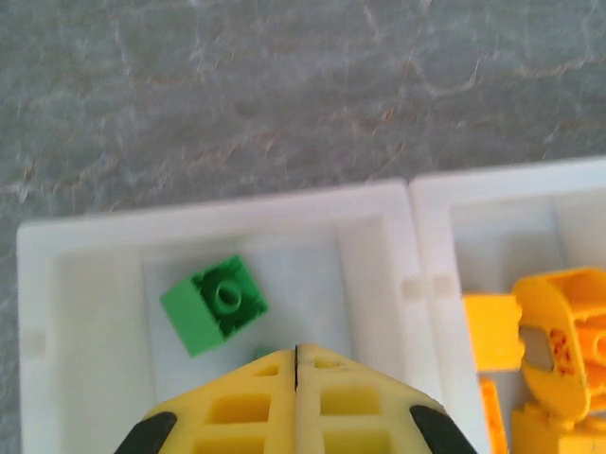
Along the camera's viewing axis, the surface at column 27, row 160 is 18.9 cm out.
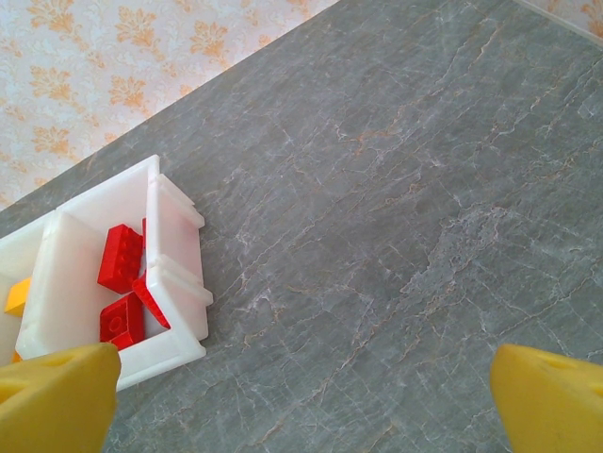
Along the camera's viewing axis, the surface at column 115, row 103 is 54.6 cm out.
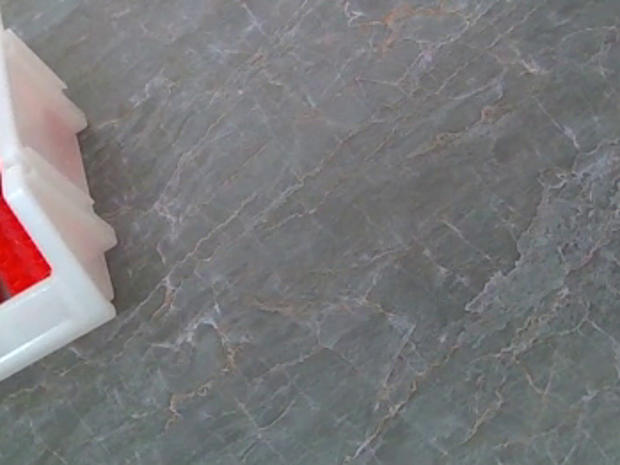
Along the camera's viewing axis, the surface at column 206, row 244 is 33.0 cm out.
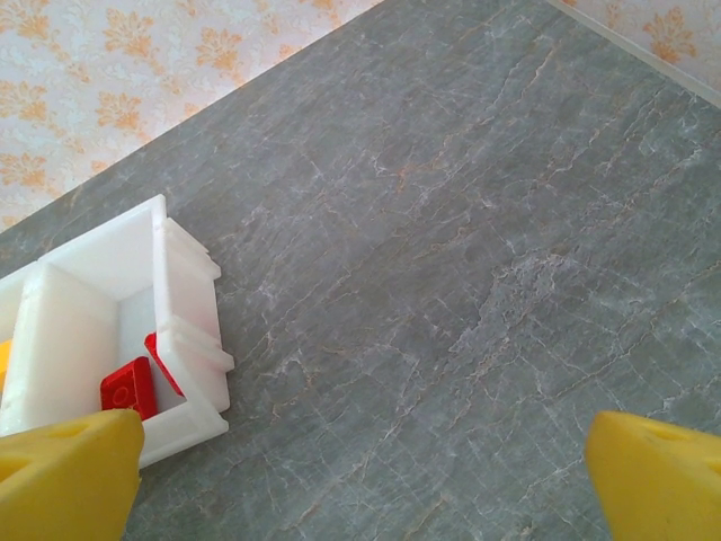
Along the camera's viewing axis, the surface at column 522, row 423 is 25.0 cm out.
